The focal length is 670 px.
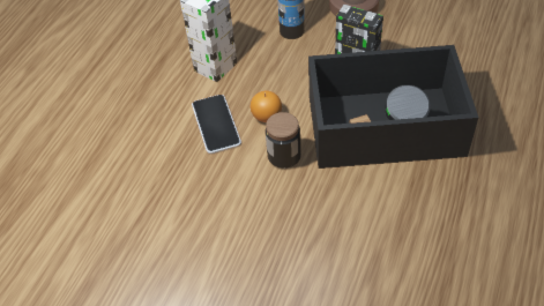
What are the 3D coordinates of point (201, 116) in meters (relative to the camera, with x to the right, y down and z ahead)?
(-0.151, -0.080, 1.442)

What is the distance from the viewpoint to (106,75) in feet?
5.070

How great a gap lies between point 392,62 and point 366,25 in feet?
0.326

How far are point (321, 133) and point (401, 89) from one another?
19.4cm

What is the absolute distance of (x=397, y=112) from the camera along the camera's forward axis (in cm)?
130.7

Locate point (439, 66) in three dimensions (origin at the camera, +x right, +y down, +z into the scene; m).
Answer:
(0.351, -0.182, 1.410)

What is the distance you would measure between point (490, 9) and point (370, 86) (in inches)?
16.26

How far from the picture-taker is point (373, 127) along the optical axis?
1259 millimetres

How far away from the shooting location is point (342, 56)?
4.508ft

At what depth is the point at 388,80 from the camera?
1433 millimetres

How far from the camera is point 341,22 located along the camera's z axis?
137.8 centimetres

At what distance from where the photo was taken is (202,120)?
1.434m

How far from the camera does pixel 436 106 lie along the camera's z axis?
4.695 feet

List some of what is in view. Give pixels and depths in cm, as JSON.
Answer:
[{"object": "can", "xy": [407, 103], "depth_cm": 131.4}, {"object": "box", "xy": [209, 30], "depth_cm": 139.4}, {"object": "phone", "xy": [216, 124], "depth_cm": 142.6}, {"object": "jar", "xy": [283, 140], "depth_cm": 128.2}]

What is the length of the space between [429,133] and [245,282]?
1.459 ft
